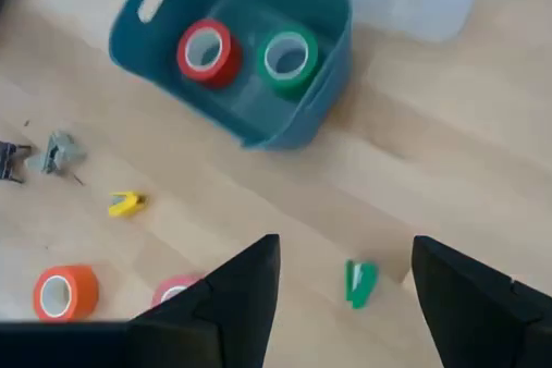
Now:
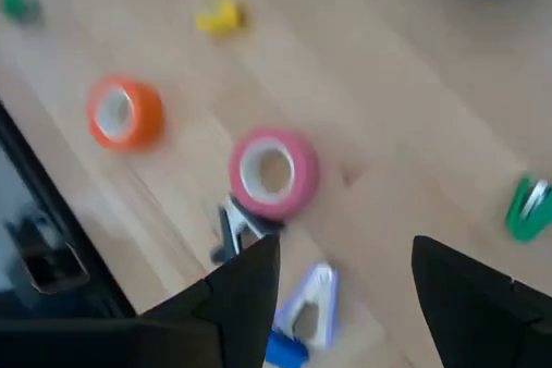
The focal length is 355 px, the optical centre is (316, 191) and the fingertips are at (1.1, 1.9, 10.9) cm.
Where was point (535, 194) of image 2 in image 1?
[356, 271]
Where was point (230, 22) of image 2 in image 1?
[133, 205]
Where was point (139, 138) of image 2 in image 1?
[77, 310]
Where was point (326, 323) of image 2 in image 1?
out of view
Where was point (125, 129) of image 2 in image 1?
[66, 306]
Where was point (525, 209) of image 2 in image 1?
[354, 284]
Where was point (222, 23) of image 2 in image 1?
[128, 207]
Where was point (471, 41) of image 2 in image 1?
[291, 181]
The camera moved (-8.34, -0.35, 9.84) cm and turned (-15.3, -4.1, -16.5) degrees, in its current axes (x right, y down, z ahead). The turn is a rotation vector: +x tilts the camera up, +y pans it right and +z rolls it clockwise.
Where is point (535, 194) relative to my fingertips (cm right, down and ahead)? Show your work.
In image 1: (356, 271)
Lens distortion: small
Corrected for the turn = (356, 271) rotated by (15.3, 4.1, 16.5) degrees = (370, 188)
Parallax in x = 370 − 535 = -165 px
Pixels from centre = 370 − 316 = 54 px
Depth = (focal length × move right − pixels from centre × move ahead) / parallax = (355 × (-8.34) − 54 × 9.84) / (-165) = (-2960.7 − 531.36) / (-165) = -3492.06 / (-165) = 21.2 cm
Right of the camera = (x − centre x) × depth / focal length = (535 − 316) × 21.2 / 355 = 13.1 cm
Down from the camera = (y − centre y) × depth / focal length = (194 − 191) × 21.2 / 355 = 0.2 cm
Offset = (right, down, depth) − fingertips = (13.1, 0.2, 21.2) − (1.1, 1.9, 10.9) = (12.0, -1.7, 10.3) cm
Is that point where the fingertips would close? no
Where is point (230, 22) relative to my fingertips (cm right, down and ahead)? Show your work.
In image 1: (133, 205)
Lens distortion: small
Corrected for the turn = (133, 205) rotated by (15.3, 4.1, 16.5) degrees = (174, 61)
Parallax in x = 174 − 230 = -56 px
Pixels from centre = 174 − 316 = -142 px
Depth = (focal length × move right − pixels from centre × move ahead) / parallax = (355 × (-8.34) − (-142) × 9.84) / (-56) = (-2960.7 − (-1397.28)) / (-56) = -1563.42 / (-56) = 27.9 cm
Right of the camera = (x − centre x) × depth / focal length = (230 − 316) × 27.9 / 355 = -6.8 cm
Down from the camera = (y − centre y) × depth / focal length = (22 − 191) × 27.9 / 355 = -13.3 cm
Offset = (right, down, depth) − fingertips = (-6.8, -13.3, 27.9) − (1.1, 1.9, 10.9) = (-7.9, -15.2, 17.0) cm
Is that point where the fingertips would close? no
